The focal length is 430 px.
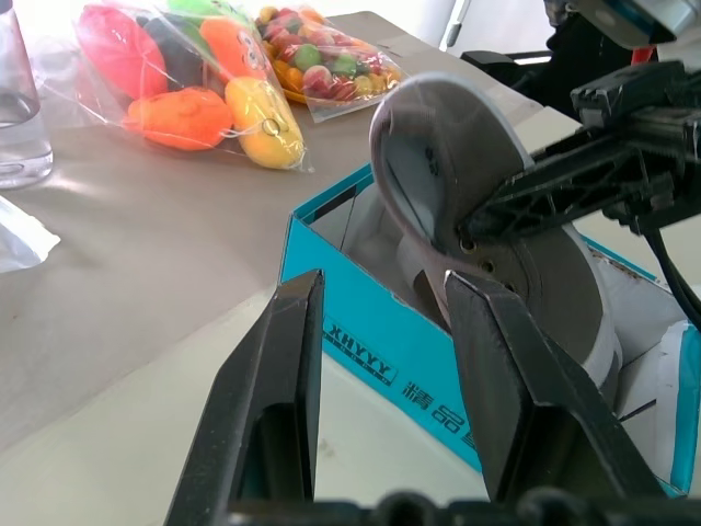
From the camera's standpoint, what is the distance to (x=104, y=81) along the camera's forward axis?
278 millimetres

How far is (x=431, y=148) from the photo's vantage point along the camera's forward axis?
17.1 centimetres

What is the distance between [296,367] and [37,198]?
0.28 meters

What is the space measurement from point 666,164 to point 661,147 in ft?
0.04

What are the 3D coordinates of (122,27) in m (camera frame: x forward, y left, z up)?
(0.274, 0.147, 0.153)

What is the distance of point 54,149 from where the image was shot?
0.28 m

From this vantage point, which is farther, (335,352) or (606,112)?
(335,352)

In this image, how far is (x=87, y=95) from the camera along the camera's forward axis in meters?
0.28

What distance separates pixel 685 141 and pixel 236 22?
1.020ft

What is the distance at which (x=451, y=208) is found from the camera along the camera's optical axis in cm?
18.2

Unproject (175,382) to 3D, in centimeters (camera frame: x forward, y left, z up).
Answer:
(22.0, 9.0, -6.1)

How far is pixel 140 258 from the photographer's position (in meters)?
0.26

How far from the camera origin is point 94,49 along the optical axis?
270 millimetres

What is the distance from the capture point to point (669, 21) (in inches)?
5.75

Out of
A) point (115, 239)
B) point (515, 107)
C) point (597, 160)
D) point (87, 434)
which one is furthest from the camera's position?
point (515, 107)

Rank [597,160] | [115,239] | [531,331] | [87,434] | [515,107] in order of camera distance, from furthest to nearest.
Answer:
[515,107]
[115,239]
[87,434]
[597,160]
[531,331]

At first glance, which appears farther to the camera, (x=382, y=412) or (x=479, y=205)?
(x=382, y=412)

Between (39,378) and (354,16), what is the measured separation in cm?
64.1

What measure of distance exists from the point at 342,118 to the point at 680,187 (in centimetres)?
32.0

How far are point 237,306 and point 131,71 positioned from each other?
0.17 m

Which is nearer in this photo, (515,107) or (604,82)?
(604,82)

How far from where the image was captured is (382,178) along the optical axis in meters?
0.18

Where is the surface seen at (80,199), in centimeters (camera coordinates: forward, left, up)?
(27.4, 17.3, 4.2)
